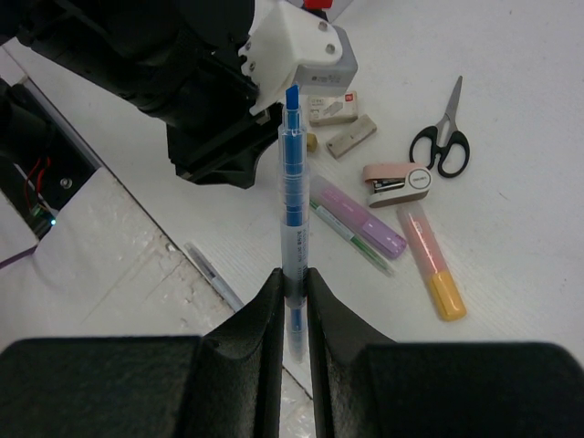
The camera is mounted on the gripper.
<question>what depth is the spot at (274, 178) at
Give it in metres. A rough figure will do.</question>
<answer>Approx. 0.40m.</answer>
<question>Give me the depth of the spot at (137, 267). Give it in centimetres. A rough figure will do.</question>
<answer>Approx. 40cm.</answer>
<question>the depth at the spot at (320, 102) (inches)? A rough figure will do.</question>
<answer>Approx. 15in.</answer>
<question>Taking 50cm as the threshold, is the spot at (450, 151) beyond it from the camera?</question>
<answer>No.</answer>
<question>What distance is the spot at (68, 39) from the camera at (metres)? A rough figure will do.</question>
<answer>Approx. 0.17m.</answer>
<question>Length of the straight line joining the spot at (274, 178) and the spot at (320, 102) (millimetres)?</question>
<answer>Approx. 97mm.</answer>
